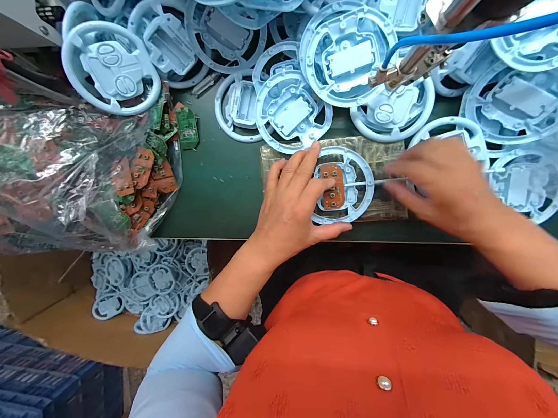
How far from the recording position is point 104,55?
0.30 meters

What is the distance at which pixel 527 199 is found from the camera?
1.075ft

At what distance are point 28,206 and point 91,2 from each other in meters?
0.28

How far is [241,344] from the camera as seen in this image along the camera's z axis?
0.30 meters

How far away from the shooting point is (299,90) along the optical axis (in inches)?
12.79

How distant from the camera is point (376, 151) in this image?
333 millimetres

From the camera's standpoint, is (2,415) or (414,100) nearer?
(414,100)

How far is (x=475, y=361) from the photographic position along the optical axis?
7.27 inches

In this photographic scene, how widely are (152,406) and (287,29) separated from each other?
19.49 inches

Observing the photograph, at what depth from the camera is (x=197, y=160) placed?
0.39 metres

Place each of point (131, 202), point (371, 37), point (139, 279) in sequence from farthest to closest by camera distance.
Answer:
1. point (139, 279)
2. point (131, 202)
3. point (371, 37)

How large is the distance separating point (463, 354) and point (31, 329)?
3.492 ft

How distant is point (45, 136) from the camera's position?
0.29m

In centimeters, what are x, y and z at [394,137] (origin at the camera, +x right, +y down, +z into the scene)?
(15.5, -9.7, 32.0)

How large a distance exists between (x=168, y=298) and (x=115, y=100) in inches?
28.24

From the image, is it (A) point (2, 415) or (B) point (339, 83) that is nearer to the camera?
(B) point (339, 83)

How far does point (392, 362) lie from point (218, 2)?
0.38m

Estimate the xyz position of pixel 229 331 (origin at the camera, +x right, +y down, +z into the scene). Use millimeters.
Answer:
(-63, 157, 305)

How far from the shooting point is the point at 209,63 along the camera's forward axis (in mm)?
347

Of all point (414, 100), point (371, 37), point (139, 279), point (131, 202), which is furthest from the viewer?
point (139, 279)

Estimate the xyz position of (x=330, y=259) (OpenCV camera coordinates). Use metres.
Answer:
(0.096, 0.095, 0.445)

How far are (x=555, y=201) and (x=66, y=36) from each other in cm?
65.3
